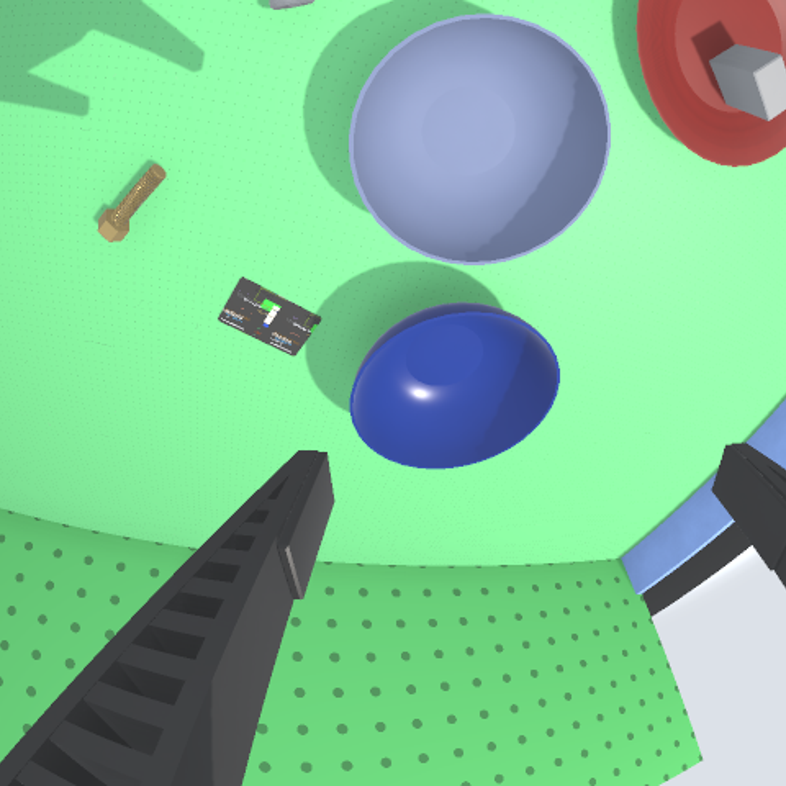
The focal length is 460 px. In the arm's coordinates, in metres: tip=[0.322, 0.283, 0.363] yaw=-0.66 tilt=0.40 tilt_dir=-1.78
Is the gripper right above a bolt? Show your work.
Bolt: pixel (118, 218)
Going straight down, the gripper lands at: (398, 144)
Error right in the picture ≈ -0.229 m
Error up in the picture ≈ -0.015 m
Picture right, in the arm's axes = (cos(yaw), sin(yaw)) = (cos(-0.66), sin(-0.66)) = (0.790, -0.613)
Picture up, in the arm's axes = (-sin(yaw), cos(yaw)) = (0.613, 0.790)
Move = error right * picture right + error up * picture up = -0.229 * (0.790, -0.613) + (-0.015) * (0.613, 0.790) = (-0.190, 0.129) m
Goal = tip + move = (0.322, 0.283) + (-0.190, 0.129) = (0.132, 0.412) m
Distance to move = sqrt((-0.190)^2 + 0.129^2) = 0.230 m
Lined up (within 0.02 m)? 0.230 >= 0.02, so no
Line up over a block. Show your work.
Block: pixel (754, 81)
Going straight down, the gripper lands at: (398, 144)
Error right in the picture ≈ 0.278 m
Error up in the picture ≈ 0.084 m
Picture right, in the arm's axes = (cos(yaw), sin(yaw)) = (cos(-0.66), sin(-0.66)) = (0.790, -0.613)
Picture up, in the arm's axes = (-sin(yaw), cos(yaw)) = (0.613, 0.790)
Move = error right * picture right + error up * picture up = 0.278 * (0.790, -0.613) + 0.084 * (0.613, 0.790) = (0.271, -0.104) m
Goal = tip + move = (0.322, 0.283) + (0.271, -0.104) = (0.593, 0.179) m
Distance to move = sqrt(0.271^2 + (-0.104)^2) = 0.290 m
Already lined up (within 0.02 m)? 0.290 >= 0.02, so no
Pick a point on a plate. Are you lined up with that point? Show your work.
Plate: pixel (695, 85)
Going straight down, the gripper lands at: (398, 144)
Error right in the picture ≈ 0.262 m
Error up in the picture ≈ 0.064 m
Picture right, in the arm's axes = (cos(yaw), sin(yaw)) = (cos(-0.66), sin(-0.66)) = (0.790, -0.613)
Picture up, in the arm's axes = (-sin(yaw), cos(yaw)) = (0.613, 0.790)
Move = error right * picture right + error up * picture up = 0.262 * (0.790, -0.613) + 0.064 * (0.613, 0.790) = (0.246, -0.110) m
Goal = tip + move = (0.322, 0.283) + (0.246, -0.110) = (0.568, 0.173) m
Distance to move = sqrt(0.246^2 + (-0.110)^2) = 0.269 m
Lined up (within 0.02 m)? 0.269 >= 0.02, so no
